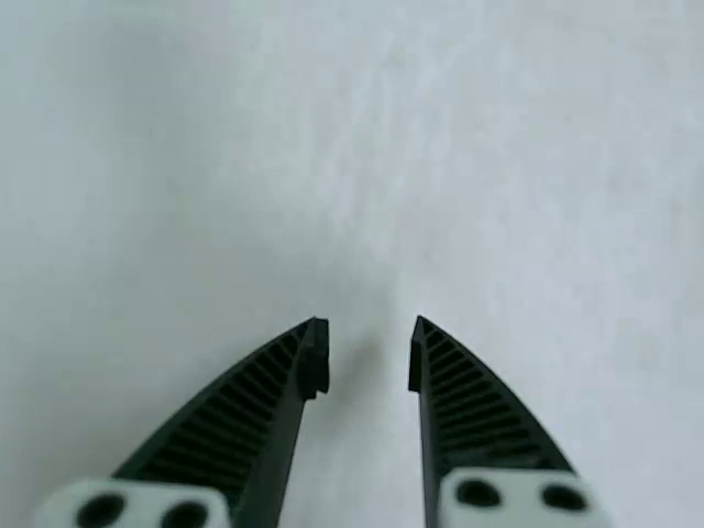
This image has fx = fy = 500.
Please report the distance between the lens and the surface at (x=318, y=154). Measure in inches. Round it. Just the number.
6
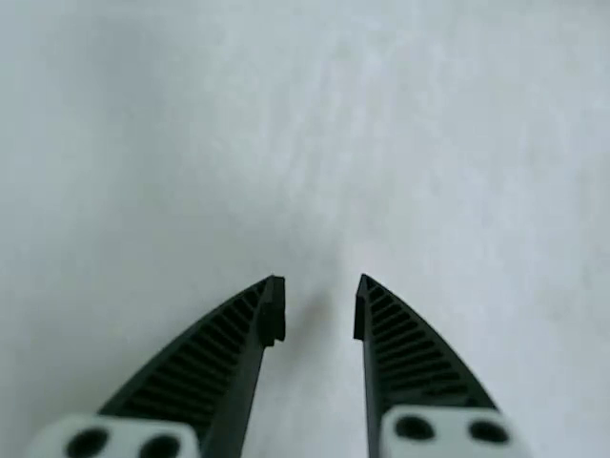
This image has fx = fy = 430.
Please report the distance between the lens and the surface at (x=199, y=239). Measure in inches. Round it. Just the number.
6
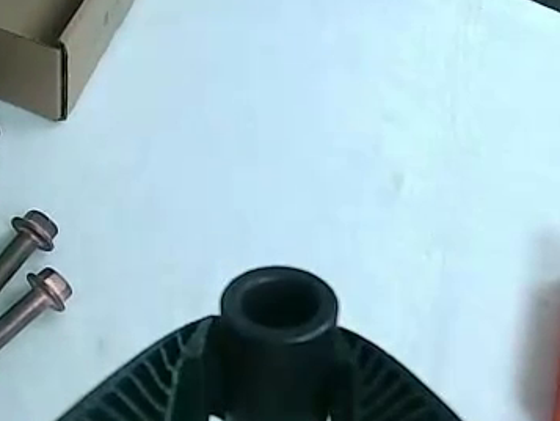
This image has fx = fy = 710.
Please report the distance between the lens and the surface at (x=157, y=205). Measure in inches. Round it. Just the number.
13
